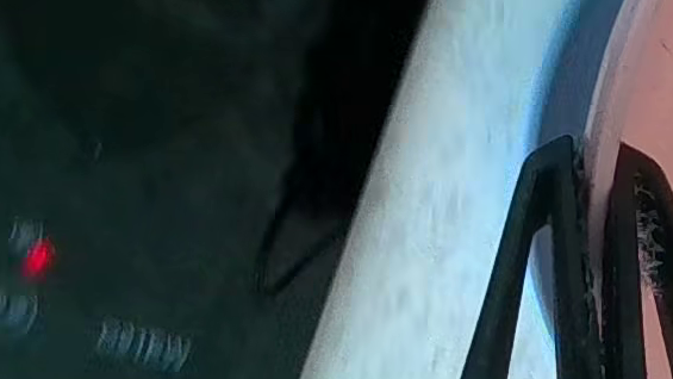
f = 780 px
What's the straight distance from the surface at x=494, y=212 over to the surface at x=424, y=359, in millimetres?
43 millimetres.

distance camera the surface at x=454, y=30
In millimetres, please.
183 millimetres.

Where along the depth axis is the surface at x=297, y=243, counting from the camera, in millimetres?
196 millimetres.

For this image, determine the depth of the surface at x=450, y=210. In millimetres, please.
192 millimetres.

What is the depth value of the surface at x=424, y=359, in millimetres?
201 millimetres.

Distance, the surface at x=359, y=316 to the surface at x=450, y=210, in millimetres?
36 millimetres.

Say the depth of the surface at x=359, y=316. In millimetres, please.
200 millimetres.

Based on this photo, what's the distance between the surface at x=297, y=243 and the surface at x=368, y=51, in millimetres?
50 millimetres.

